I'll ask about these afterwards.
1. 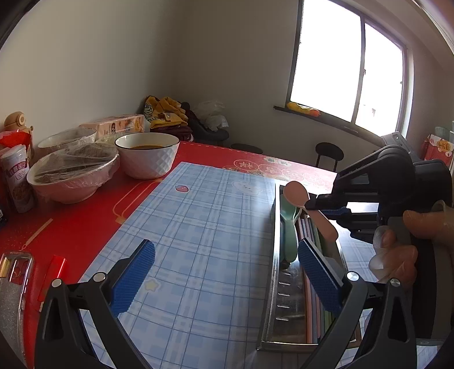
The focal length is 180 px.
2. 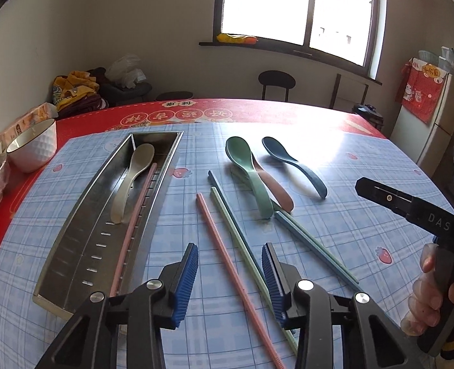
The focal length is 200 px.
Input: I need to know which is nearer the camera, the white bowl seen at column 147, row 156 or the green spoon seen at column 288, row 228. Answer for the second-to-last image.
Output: the green spoon
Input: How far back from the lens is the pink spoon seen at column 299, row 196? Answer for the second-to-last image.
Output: 26.1 centimeters
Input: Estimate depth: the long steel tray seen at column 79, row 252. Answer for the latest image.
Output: 16.1 centimeters
